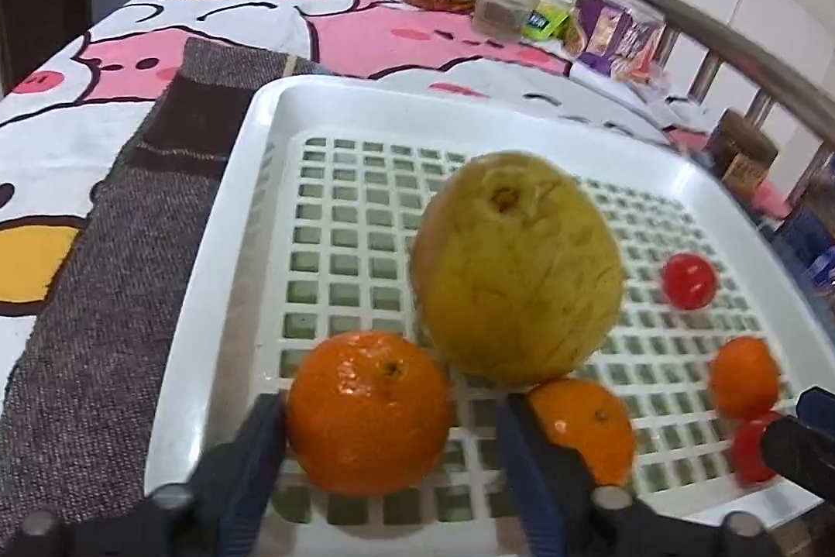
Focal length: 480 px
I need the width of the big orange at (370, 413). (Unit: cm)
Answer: 4.2 cm.
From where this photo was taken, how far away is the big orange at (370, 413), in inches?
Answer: 4.2 in.
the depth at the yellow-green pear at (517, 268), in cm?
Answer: 11.7 cm.
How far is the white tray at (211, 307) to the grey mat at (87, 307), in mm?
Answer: 71 mm.
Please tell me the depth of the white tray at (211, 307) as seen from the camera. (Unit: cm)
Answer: 13.2 cm.
